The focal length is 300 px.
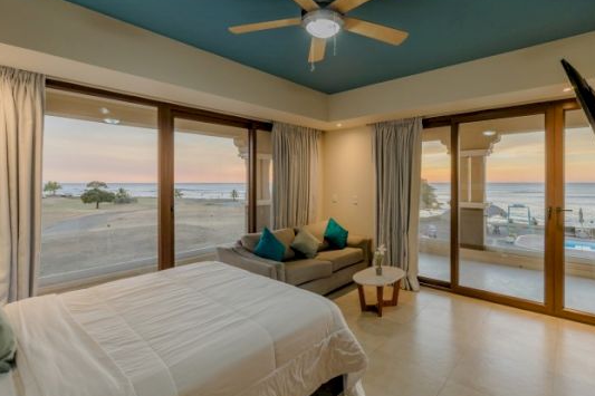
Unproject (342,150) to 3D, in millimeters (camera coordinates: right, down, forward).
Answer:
(773, -831, 5066)

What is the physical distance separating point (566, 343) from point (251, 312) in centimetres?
299

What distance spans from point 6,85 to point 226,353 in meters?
2.87

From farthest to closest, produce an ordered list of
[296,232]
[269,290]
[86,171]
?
[296,232] > [86,171] > [269,290]

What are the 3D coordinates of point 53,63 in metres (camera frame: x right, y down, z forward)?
(-1.96, -1.09, 2.43)

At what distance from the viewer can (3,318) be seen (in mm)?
1409

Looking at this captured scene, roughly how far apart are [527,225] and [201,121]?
4256 mm

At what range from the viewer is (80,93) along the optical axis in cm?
296

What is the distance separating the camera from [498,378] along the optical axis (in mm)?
2215

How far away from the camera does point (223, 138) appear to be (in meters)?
4.27

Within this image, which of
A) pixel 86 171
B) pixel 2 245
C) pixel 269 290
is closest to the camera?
pixel 269 290

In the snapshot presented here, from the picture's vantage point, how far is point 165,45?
2815 mm

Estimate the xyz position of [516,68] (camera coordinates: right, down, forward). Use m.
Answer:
(2.20, -1.30, 2.87)

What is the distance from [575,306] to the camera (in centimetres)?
317

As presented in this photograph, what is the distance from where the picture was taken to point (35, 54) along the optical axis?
2.27m

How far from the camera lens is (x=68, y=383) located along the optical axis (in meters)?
1.18

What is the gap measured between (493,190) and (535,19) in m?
2.04

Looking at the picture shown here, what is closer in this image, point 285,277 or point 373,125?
point 285,277

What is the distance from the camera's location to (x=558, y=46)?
2642mm

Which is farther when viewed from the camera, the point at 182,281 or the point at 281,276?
the point at 281,276

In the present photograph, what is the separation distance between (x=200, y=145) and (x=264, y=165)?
1.02 metres

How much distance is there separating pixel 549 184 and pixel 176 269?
3.98 metres

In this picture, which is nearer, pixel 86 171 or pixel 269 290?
pixel 269 290
